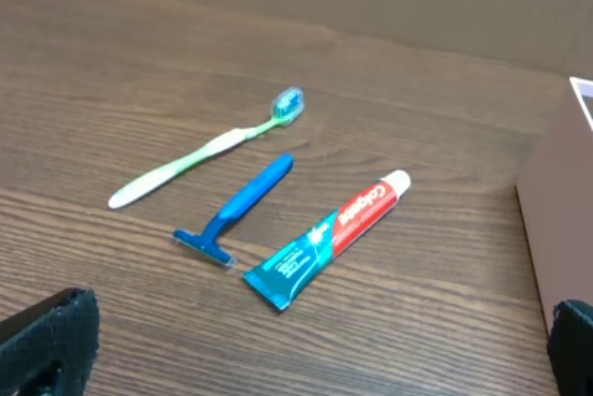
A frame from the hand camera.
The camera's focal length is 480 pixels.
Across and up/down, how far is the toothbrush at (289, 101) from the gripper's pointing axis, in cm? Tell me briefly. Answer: Move 2.9 cm left and 7.4 cm down.
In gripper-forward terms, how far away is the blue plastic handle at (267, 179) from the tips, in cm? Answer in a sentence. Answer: The gripper's remaining advance to be level with the blue plastic handle at (267, 179) is 22.6 cm.
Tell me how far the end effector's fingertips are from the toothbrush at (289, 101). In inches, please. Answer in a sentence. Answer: Measured from the fingertips, the toothbrush at (289, 101) is 13.1 in away.
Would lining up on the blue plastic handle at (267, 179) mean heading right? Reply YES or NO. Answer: NO
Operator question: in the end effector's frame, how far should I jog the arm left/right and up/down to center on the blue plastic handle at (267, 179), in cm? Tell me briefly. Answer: Go 3.9 cm left and 9.7 cm down.
